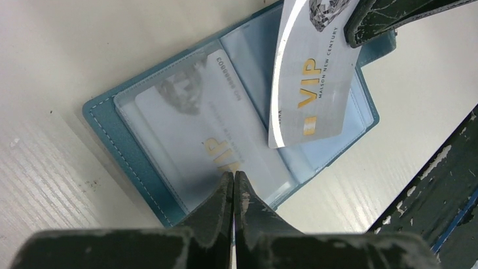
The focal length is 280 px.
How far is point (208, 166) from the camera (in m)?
0.146
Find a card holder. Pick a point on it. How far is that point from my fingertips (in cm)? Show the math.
Where the fingertips would meet: pixel (233, 178), depth ~ 14.9 cm
Card holder: pixel (178, 122), depth ~ 13.7 cm
Ahead = object depth - fingertip depth = 13.7 - 14.9 = -1.2 cm
Right of the fingertips ~ -2.7 cm
Down from the fingertips ~ -2.8 cm
Distance = sqrt(ahead**2 + right**2 + down**2) = sqrt((-1.2)**2 + (-2.7)**2 + (-2.8)**2) = 4.1 cm
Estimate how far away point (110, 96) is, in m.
0.125
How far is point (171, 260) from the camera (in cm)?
3.2
